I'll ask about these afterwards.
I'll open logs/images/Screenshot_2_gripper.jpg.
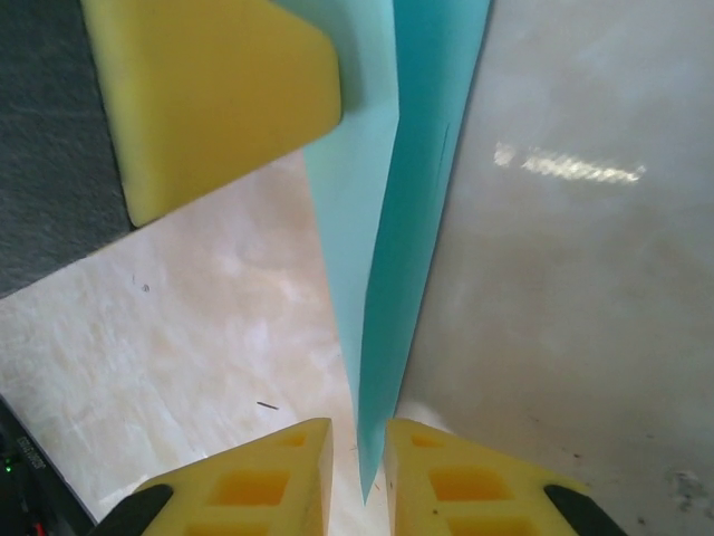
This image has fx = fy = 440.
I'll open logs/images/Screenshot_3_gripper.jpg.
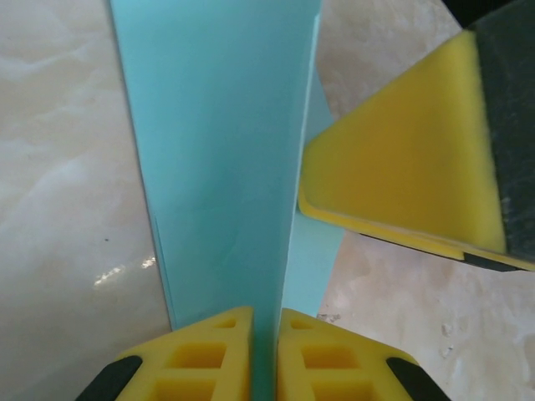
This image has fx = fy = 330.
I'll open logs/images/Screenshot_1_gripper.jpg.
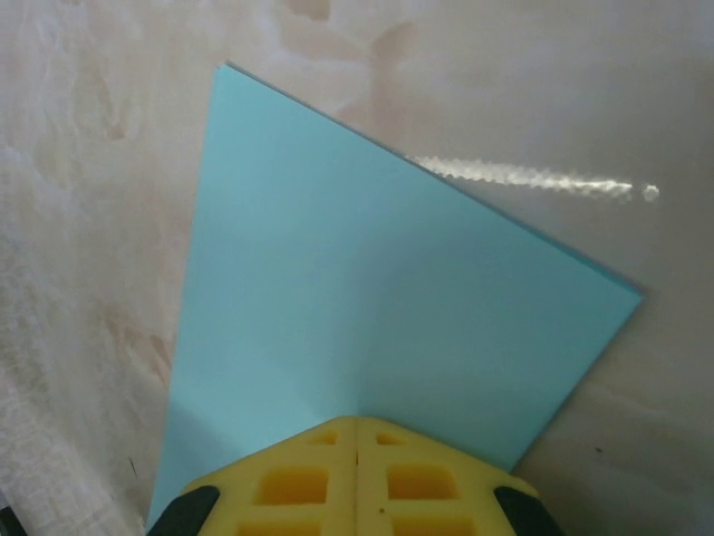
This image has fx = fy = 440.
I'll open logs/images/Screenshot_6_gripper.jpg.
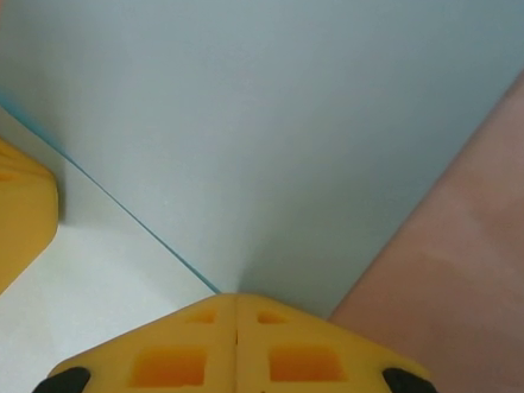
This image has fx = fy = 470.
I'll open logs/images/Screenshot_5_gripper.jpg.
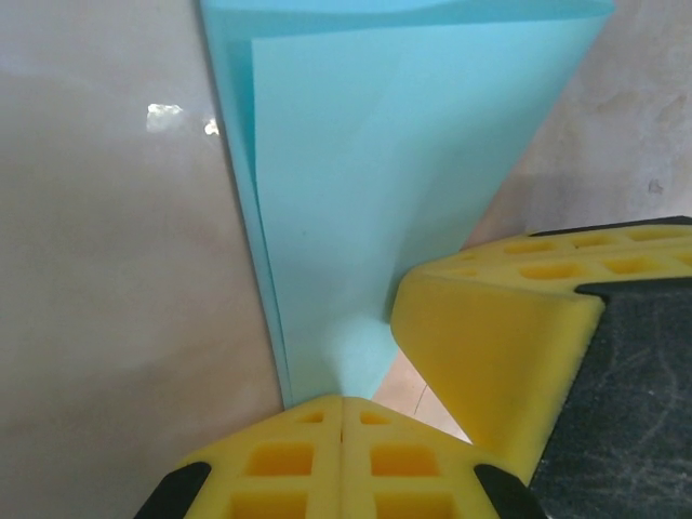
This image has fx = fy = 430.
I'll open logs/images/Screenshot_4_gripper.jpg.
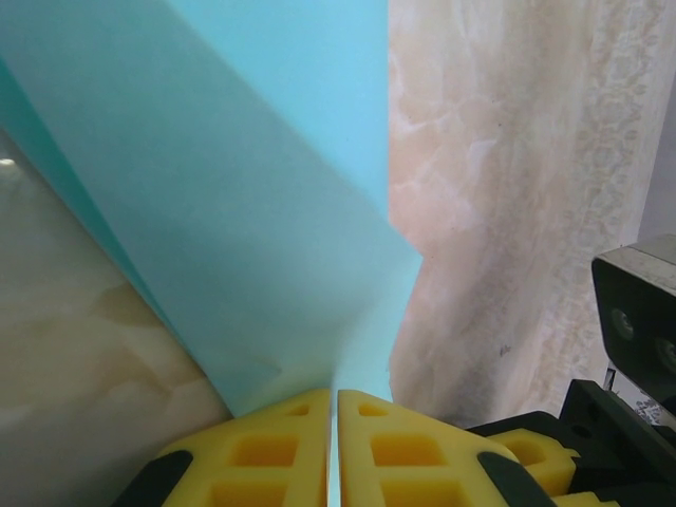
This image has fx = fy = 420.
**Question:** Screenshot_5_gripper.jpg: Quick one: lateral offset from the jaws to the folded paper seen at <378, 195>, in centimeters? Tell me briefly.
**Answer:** 0.7 cm right, more or less.

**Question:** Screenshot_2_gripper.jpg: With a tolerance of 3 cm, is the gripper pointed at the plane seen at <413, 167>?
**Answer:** No.

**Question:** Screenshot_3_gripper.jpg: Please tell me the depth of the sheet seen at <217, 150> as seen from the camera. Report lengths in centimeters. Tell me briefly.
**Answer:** Looks like 11.4 cm.

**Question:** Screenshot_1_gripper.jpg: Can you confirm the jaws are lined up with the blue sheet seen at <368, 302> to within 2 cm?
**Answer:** No.

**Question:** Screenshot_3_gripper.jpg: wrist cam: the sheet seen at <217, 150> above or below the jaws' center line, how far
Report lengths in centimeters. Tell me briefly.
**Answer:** Should be 3.8 cm up.

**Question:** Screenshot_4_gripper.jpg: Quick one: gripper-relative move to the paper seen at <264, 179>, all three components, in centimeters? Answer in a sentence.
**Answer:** The fingertips need to go 1.3 cm left, 5.1 cm up and 0.6 cm forward.

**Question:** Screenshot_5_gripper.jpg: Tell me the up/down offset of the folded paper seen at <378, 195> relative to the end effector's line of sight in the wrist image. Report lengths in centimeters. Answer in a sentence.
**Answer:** It's 4.8 cm up.

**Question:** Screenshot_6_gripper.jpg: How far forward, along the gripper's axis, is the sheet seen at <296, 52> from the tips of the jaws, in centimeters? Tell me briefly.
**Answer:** About 0.8 cm along the axis.

